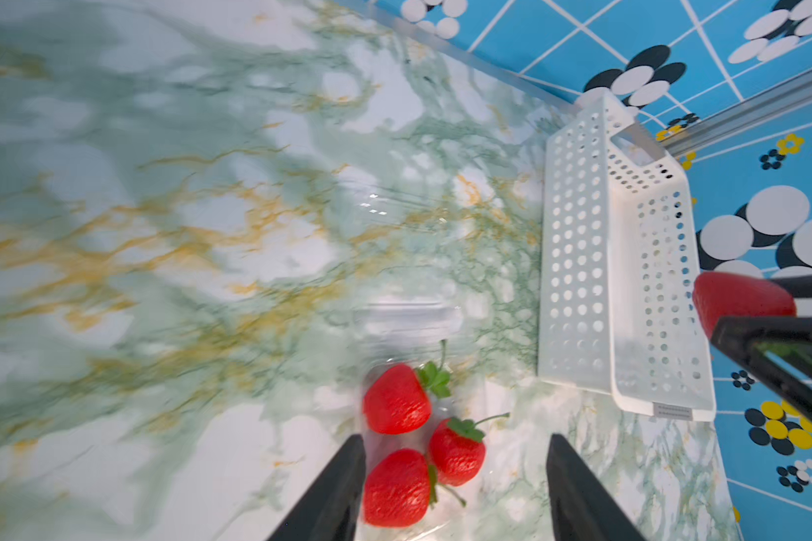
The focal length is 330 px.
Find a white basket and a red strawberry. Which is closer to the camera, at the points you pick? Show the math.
White basket: at (623, 343), depth: about 42.7 cm
Red strawberry: at (729, 293), depth: about 17.9 cm
Compare the depths: 17.9 < 42.7
Answer: red strawberry
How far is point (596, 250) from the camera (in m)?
0.306
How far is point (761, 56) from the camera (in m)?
0.459
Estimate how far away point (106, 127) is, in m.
0.170
